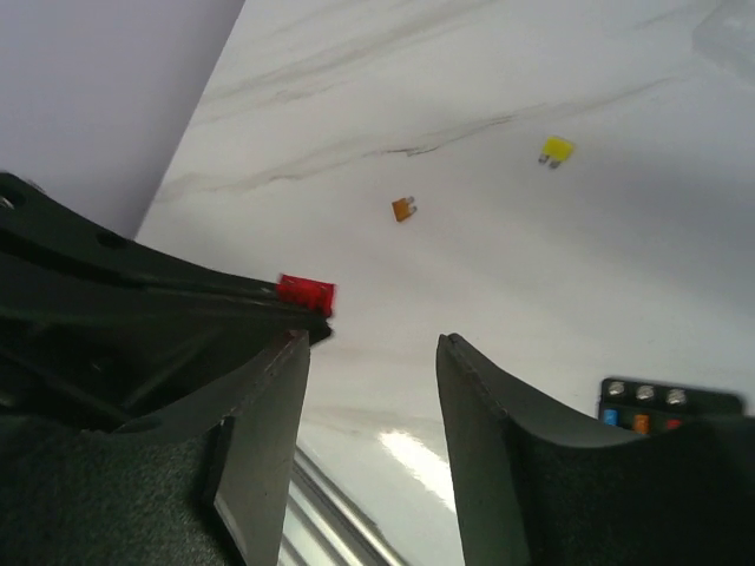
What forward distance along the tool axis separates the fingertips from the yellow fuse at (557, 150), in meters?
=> about 0.204 m
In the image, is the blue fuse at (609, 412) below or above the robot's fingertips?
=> below
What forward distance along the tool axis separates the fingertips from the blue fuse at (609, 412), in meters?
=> about 0.029 m
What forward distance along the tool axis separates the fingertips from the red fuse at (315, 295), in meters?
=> about 0.015 m
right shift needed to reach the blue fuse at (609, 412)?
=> yes
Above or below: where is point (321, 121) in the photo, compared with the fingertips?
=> above
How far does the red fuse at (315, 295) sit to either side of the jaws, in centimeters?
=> left: 1.6 cm
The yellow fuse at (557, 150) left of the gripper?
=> no
